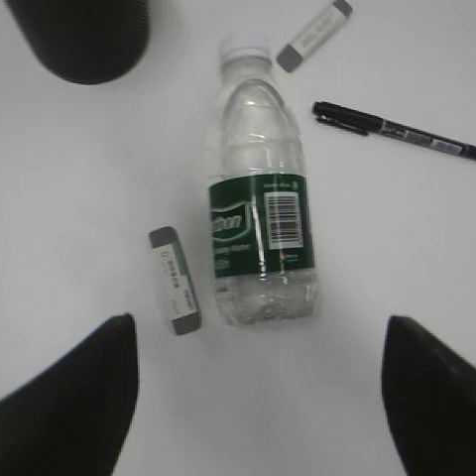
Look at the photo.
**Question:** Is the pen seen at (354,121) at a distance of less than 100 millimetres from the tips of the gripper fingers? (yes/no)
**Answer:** no

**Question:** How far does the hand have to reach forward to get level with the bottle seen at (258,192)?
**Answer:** 144 millimetres

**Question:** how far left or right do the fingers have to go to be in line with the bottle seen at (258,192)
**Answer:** right: 2 millimetres

